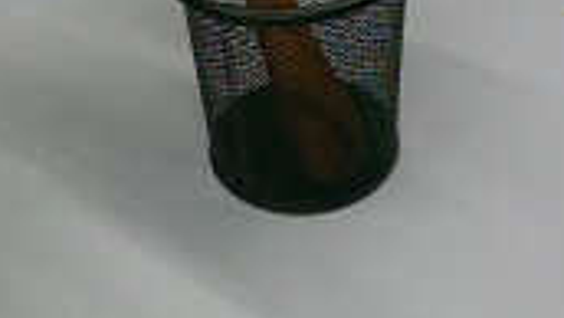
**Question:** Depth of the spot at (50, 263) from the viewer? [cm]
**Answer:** 28.2 centimetres

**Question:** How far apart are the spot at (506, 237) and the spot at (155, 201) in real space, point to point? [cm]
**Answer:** 14.1 centimetres

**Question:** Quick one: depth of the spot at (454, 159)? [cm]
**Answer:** 31.0 centimetres

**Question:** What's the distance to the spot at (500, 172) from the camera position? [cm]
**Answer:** 30.3 centimetres

